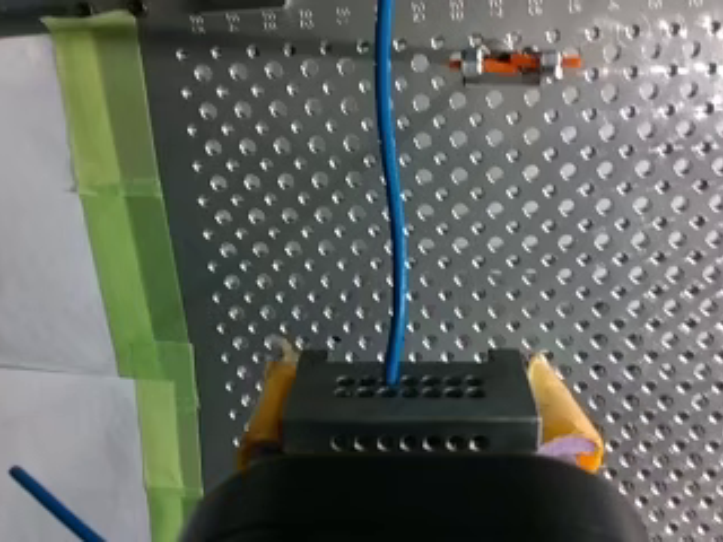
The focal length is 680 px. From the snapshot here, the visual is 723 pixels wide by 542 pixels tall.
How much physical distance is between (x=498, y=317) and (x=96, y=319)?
0.25m

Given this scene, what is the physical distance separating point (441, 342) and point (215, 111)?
18.7 cm

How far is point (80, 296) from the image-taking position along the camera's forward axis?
438 millimetres

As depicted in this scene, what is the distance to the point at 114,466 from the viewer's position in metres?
0.47

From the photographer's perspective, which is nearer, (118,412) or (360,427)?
(360,427)

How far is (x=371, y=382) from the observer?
0.12 meters

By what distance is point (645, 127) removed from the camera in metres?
0.36

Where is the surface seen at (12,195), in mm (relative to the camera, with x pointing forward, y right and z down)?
(424, -209, -45)

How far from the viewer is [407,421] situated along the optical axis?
0.345 ft

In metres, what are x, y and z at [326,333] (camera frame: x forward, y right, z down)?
(0.421, -0.022, 0.039)

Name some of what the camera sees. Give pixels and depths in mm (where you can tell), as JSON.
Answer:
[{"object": "table", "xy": [649, 281], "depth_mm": 383}, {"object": "cable", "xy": [392, 204]}, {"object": "dark grey connector", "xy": [410, 400], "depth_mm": 110}]

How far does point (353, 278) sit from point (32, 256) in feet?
0.66

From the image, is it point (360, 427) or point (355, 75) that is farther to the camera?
point (355, 75)

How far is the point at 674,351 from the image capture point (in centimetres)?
39.3

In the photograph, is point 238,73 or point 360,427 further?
point 238,73

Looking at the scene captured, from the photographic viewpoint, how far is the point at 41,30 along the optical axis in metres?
0.39

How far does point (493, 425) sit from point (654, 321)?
0.33 m

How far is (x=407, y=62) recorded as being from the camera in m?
0.37
